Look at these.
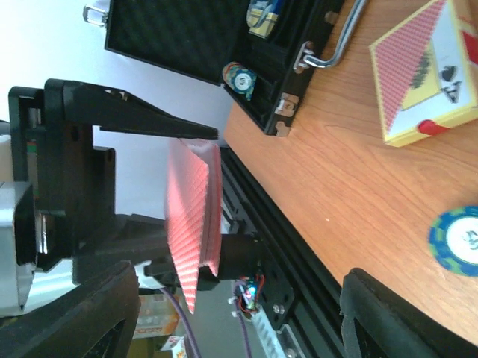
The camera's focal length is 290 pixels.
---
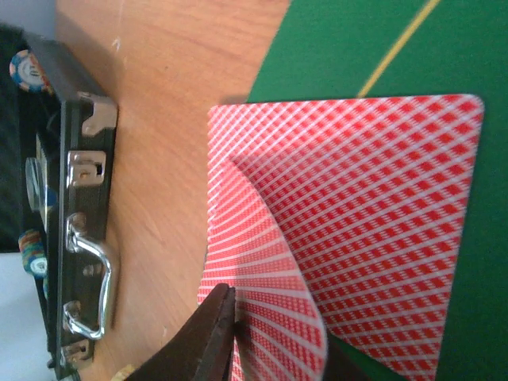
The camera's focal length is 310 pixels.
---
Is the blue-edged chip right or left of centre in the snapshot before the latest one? right
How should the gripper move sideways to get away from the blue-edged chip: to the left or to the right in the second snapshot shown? right
